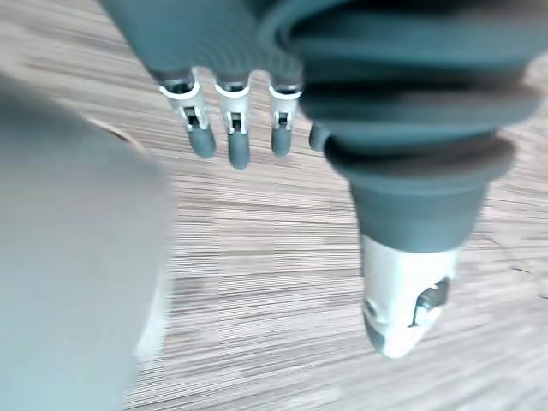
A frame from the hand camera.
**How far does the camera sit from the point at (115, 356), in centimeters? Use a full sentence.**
The point at (115, 356) is at a depth of 12.5 cm.

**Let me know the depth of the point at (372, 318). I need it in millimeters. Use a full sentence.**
The depth of the point at (372, 318) is 88 mm.

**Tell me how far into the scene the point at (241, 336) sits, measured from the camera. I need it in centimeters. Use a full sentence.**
Seen from the camera, the point at (241, 336) lies at a depth of 60.5 cm.

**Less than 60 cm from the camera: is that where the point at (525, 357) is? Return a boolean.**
false

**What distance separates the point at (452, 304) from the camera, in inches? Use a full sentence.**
The distance from the camera to the point at (452, 304) is 37.1 in.

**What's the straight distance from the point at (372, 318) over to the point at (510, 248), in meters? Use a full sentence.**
The real-world distance between the point at (372, 318) and the point at (510, 248) is approximately 1.419 m.

